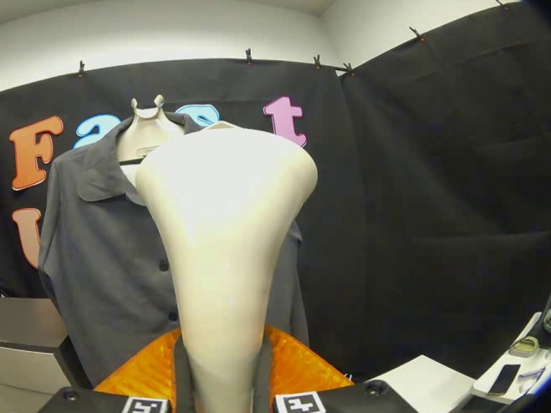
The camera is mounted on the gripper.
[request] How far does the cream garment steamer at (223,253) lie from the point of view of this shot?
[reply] 0.11 metres.
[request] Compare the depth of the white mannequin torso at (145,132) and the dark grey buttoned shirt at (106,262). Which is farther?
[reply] The white mannequin torso.
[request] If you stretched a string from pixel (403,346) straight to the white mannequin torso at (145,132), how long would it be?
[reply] 1.43 metres.
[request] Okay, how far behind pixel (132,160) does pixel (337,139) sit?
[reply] 0.87 metres.
